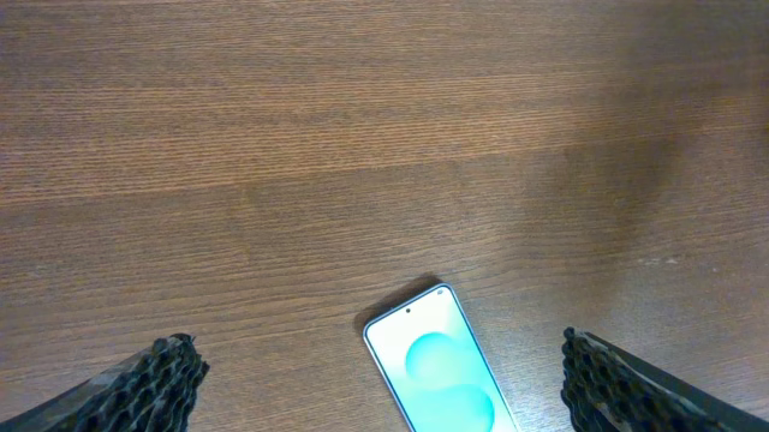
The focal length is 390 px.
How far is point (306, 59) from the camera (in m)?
0.262
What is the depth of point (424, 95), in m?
0.280
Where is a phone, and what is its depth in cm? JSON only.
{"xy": [421, 337], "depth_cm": 27.1}
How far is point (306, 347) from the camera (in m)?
0.263
